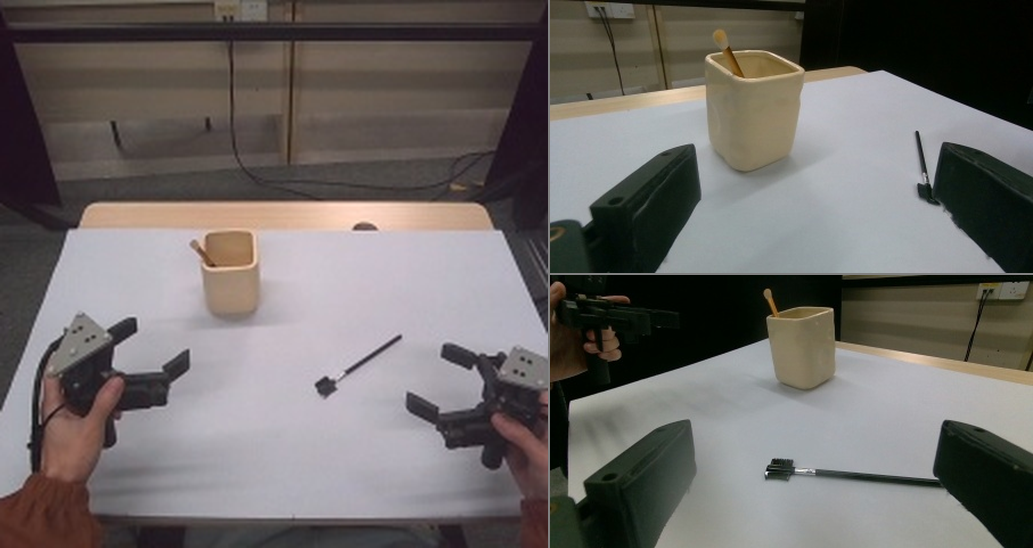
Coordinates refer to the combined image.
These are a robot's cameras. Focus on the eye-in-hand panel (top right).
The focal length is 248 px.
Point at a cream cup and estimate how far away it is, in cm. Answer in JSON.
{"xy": [753, 108], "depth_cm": 22.4}
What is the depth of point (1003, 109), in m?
0.915
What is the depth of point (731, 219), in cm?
22.3
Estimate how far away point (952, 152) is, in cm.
7.5
